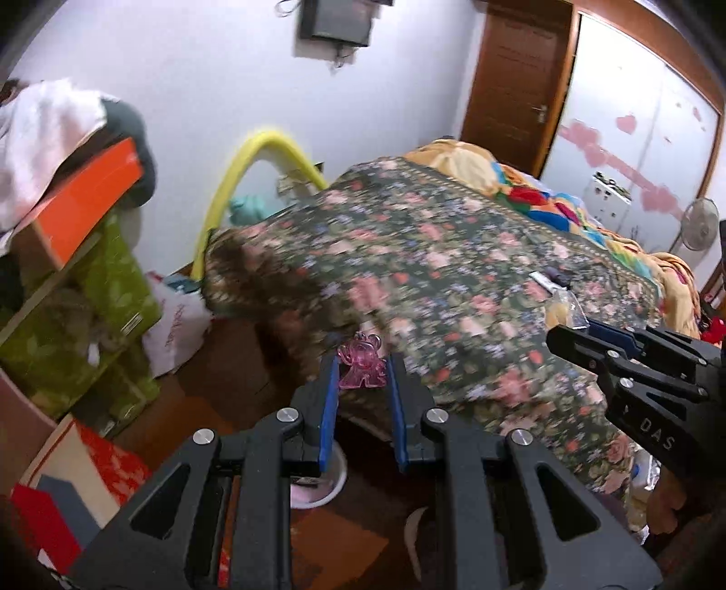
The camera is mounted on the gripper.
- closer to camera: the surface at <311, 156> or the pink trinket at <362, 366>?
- The pink trinket at <362, 366>.
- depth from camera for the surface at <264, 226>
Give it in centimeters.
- 51.5 cm.
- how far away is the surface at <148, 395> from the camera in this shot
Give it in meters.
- 0.607 m.
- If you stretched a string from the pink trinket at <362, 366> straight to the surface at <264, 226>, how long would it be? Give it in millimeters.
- 472 mm.
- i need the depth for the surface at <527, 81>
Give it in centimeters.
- 171.3 cm.
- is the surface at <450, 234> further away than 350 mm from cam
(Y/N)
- Y.
